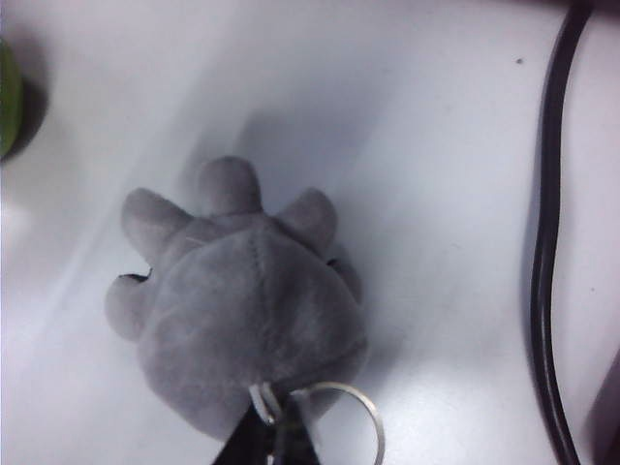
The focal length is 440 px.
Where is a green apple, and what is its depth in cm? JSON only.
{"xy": [12, 91], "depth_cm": 18.0}
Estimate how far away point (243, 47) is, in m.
0.202
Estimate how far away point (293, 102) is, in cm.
19.8
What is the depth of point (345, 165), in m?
0.193
